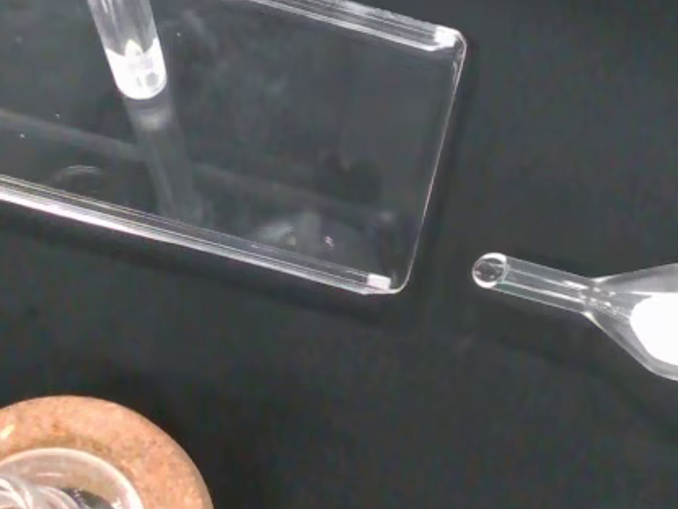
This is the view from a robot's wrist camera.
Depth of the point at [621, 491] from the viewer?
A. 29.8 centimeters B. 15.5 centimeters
A
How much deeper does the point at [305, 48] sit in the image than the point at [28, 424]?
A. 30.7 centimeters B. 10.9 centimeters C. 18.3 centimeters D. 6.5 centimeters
D
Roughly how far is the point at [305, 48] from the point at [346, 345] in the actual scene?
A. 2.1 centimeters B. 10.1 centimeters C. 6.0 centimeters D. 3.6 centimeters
B
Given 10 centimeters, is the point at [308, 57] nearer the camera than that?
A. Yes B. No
B
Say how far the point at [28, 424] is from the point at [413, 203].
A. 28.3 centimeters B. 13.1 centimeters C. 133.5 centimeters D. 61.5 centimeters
B
